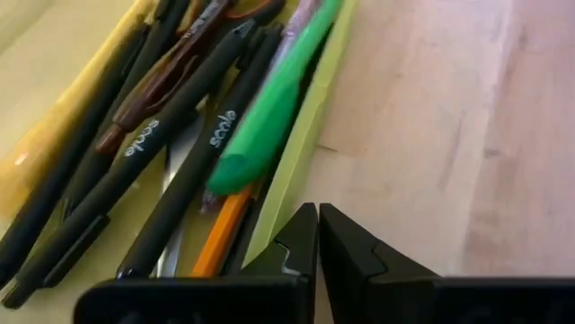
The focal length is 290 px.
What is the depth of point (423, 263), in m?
0.100
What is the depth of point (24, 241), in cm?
10.6
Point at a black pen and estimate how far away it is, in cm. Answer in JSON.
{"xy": [50, 262], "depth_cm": 10.0}
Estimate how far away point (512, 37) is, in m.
0.142
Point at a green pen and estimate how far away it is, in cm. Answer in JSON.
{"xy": [244, 161], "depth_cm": 10.1}
